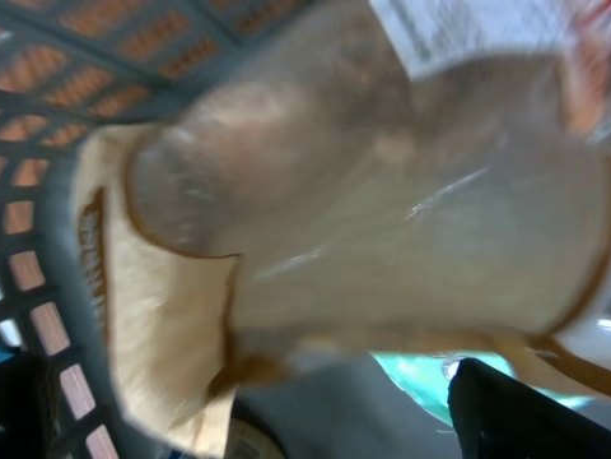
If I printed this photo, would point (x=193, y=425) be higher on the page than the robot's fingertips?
No.
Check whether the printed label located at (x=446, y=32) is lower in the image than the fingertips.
No.
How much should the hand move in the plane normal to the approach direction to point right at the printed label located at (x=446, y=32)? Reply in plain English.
To center the printed label located at (x=446, y=32) on the tool axis, the gripper moves 7.3 centimetres to the right and 7.1 centimetres up.
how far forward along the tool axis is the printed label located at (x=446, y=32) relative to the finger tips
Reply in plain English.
The axial distance from the jaws to the printed label located at (x=446, y=32) is 9.8 centimetres.
